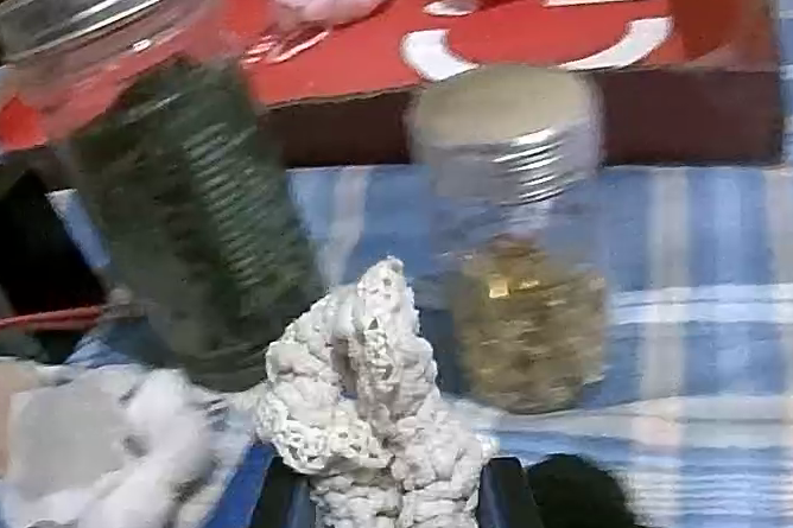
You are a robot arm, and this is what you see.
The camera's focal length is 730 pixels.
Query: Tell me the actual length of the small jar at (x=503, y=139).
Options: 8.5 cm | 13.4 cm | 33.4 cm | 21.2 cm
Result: 8.5 cm
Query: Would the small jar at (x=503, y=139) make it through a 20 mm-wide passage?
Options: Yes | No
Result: No
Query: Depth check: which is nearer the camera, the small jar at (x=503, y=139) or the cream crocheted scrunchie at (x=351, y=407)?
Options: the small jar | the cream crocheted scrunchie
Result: the cream crocheted scrunchie
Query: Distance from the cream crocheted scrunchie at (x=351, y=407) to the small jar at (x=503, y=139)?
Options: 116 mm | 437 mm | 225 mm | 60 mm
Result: 60 mm
